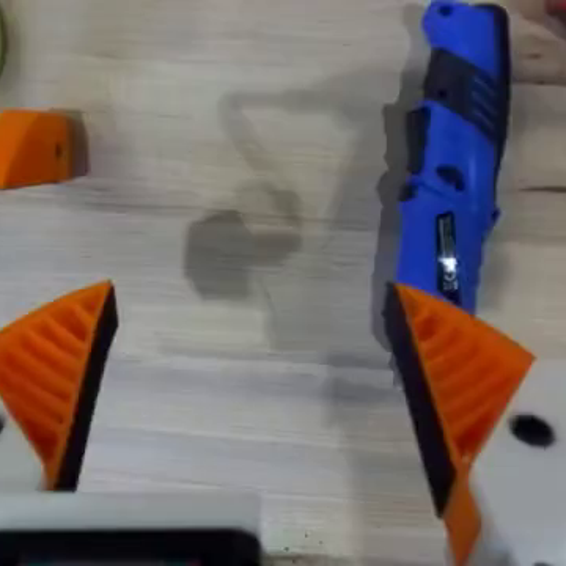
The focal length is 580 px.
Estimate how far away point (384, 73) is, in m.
0.332
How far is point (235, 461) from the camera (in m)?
0.391
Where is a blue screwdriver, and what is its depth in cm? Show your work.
Position in the image: (455, 142)
Edge pixels: (407, 151), (501, 161)
Size in the image = √((501 − 407)² + (161 − 151)²) = 95 px
Actual size ≈ 4.9 cm
Depth = focal length × actual size / size in the image = 580 × 4.9 / 95 = 29.9 cm
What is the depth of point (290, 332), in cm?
36.9
